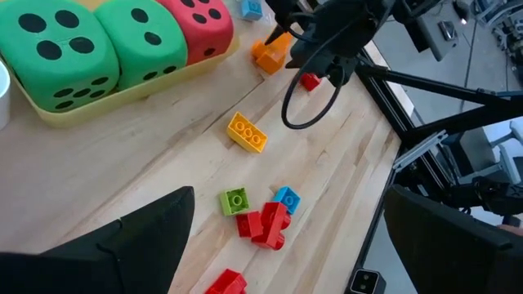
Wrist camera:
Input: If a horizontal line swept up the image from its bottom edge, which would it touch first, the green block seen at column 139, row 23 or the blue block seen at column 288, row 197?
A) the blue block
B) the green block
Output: A) the blue block
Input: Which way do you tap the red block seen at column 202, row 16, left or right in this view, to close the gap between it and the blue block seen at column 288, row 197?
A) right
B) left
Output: A) right
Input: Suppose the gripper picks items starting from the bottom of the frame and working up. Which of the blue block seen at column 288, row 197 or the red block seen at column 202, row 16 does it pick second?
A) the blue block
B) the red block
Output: B) the red block
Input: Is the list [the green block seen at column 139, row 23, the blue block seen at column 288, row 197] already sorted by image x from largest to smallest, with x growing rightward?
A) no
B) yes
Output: A) no
